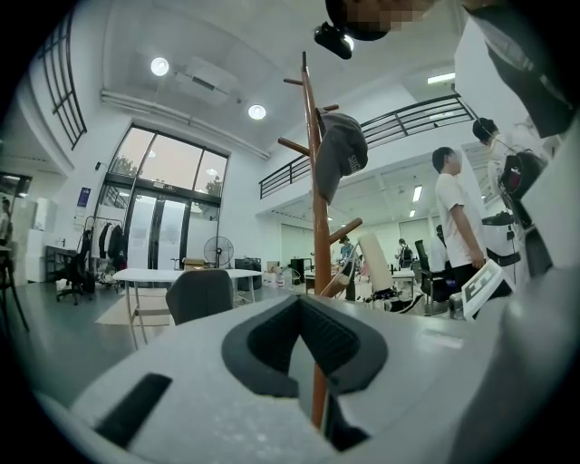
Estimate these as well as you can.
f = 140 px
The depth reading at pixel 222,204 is 3.66 meters.
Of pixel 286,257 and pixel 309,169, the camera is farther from pixel 286,257.
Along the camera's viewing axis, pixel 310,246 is 6.09 meters out.
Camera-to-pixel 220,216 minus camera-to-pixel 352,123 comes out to 3.34 meters.
